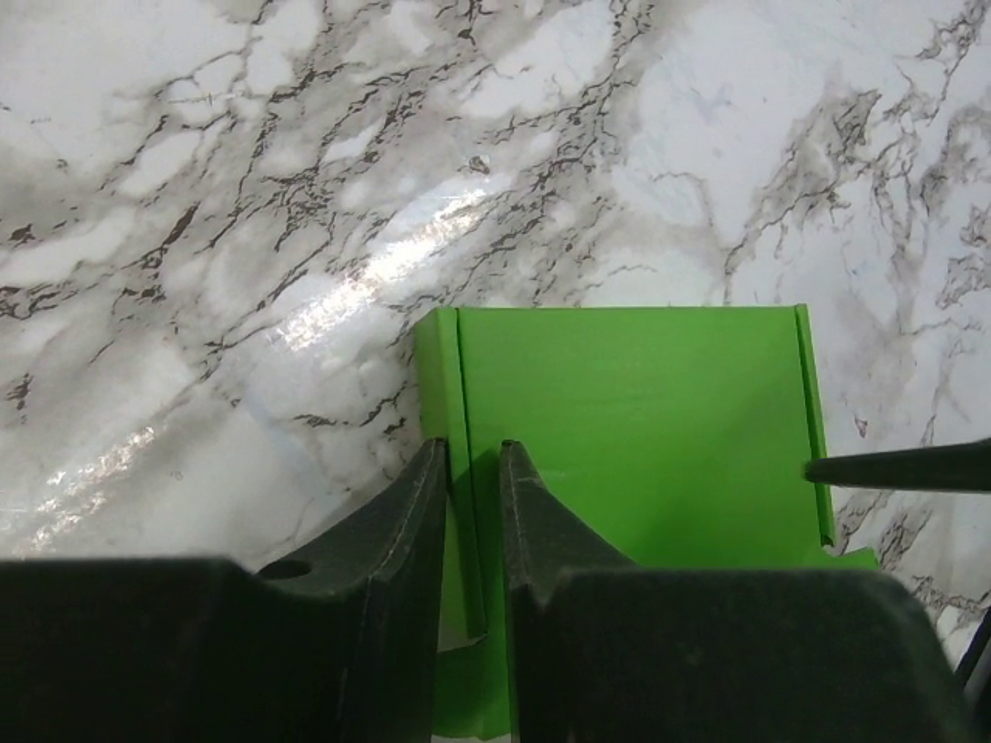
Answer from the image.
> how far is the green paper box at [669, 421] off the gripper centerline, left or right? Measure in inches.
2.2 inches right
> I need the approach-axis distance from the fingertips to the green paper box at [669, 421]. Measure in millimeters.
20 millimeters
